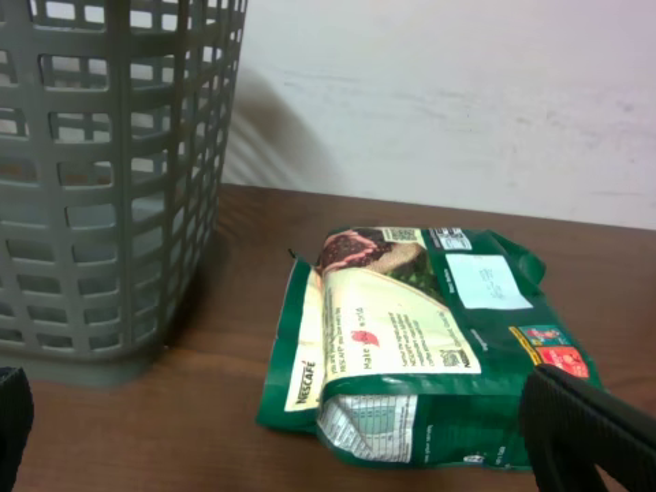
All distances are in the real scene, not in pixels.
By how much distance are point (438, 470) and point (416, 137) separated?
1.400ft

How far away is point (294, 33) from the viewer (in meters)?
0.526

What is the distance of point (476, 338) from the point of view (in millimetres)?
278

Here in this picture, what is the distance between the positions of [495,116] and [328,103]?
0.699 feet

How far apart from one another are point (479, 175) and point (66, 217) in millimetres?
547

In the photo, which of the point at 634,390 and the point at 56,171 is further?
the point at 634,390

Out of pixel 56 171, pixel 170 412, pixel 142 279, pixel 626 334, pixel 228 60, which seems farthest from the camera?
pixel 626 334

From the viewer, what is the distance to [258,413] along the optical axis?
0.265 m

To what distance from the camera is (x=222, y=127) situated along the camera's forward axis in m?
0.338

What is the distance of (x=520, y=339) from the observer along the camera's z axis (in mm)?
276

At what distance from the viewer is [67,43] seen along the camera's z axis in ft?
0.511

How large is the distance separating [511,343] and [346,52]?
0.405m

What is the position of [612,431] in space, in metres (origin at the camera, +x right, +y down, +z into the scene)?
(0.042, 0.028, 0.071)

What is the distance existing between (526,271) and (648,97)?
1.228 ft

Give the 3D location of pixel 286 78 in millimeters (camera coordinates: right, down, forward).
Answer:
(-53, -211, 553)

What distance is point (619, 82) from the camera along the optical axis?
0.573 meters

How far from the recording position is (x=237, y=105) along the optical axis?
0.568 metres

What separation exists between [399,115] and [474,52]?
11.0 cm

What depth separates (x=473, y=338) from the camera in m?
0.278

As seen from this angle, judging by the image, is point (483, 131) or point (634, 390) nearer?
point (634, 390)

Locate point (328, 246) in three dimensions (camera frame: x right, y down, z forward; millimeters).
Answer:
(-1, 0, 389)

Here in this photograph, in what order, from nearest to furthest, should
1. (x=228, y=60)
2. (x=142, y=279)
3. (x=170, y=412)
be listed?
(x=142, y=279), (x=170, y=412), (x=228, y=60)

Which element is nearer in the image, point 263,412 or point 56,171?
point 56,171
